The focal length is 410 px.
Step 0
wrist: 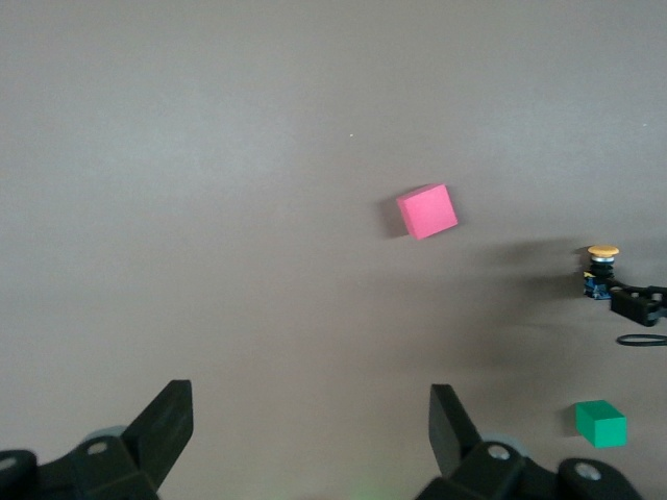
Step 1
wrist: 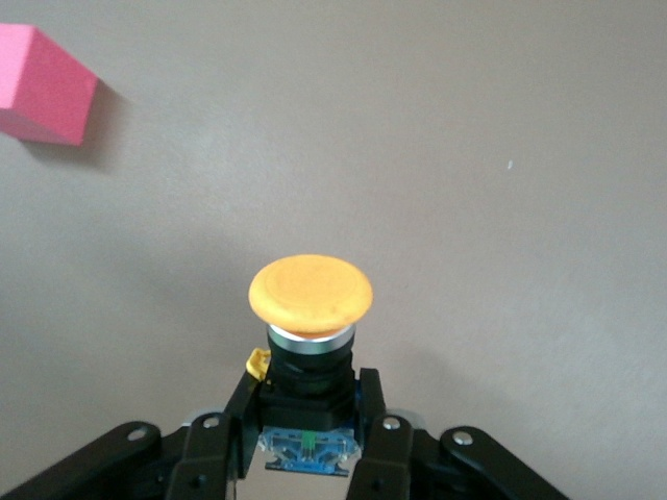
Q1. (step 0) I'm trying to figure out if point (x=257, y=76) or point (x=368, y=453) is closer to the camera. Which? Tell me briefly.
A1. Point (x=257, y=76) sits closer.

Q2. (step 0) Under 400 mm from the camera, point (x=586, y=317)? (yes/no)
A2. No.

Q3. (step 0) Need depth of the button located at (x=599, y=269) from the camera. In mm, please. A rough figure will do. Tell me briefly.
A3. It's about 603 mm away.

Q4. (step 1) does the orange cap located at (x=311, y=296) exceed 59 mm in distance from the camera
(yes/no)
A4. Yes.

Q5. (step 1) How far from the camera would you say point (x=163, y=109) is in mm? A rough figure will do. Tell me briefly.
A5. The depth is 308 mm.

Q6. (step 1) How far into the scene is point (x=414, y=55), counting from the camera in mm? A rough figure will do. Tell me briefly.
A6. 287 mm from the camera.

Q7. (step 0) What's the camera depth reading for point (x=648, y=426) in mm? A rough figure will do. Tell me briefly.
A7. I'd say 681 mm.

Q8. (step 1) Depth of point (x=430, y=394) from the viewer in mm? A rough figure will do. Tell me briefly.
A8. It's about 252 mm away.

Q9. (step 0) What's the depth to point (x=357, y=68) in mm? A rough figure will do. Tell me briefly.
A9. 571 mm from the camera.

